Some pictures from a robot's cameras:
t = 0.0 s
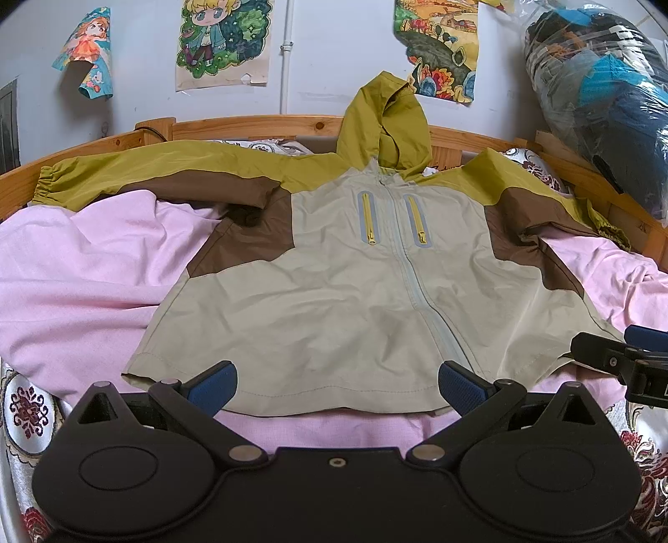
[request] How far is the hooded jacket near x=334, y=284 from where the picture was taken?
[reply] 40.4cm.
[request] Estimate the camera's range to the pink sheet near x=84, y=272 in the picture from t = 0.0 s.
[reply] Close to 23.5cm.
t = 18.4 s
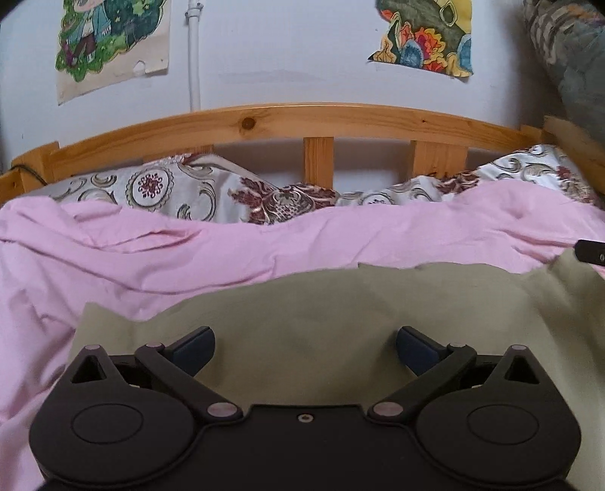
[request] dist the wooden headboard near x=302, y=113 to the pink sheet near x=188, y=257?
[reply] I get 26.1cm.
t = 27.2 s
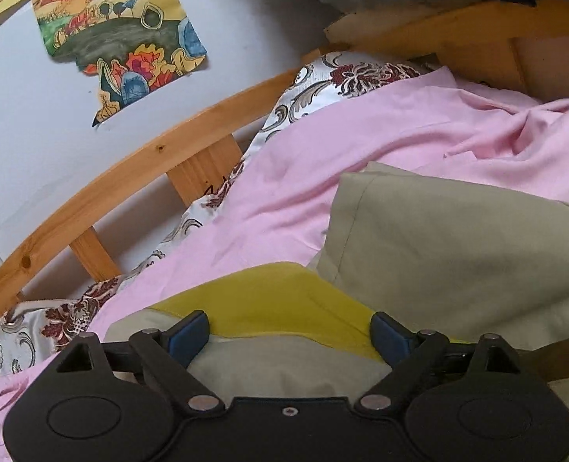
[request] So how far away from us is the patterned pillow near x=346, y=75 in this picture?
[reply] I'd estimate 34.8cm.
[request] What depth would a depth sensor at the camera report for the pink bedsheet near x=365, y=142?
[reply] The pink bedsheet near x=365, y=142 sits about 28.5cm away.
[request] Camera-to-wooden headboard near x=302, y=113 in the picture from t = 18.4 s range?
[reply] I'd estimate 38.0cm.
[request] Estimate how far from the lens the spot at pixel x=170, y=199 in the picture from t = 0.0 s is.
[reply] 38.0cm from the camera.
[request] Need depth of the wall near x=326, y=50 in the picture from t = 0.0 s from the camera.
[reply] Somewhere near 67.5cm.
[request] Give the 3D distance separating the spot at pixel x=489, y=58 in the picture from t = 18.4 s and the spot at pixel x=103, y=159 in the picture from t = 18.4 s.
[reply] I get 77.6cm.
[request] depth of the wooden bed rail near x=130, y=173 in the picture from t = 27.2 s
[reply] Its depth is about 40.2cm.
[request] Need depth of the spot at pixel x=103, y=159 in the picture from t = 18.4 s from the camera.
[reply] Looks like 35.5cm.
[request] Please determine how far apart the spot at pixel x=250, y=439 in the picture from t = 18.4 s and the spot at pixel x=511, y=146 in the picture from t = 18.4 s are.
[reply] I'd say 64.8cm.
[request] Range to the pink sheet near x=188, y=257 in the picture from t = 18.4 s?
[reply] It's about 30.2cm away.
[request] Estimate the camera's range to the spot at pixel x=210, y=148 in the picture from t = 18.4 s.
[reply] The spot at pixel x=210, y=148 in the picture from t = 18.4 s sits about 39.2cm away.
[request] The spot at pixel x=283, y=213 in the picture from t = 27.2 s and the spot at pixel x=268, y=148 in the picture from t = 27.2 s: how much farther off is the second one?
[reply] Approximately 6.1cm.
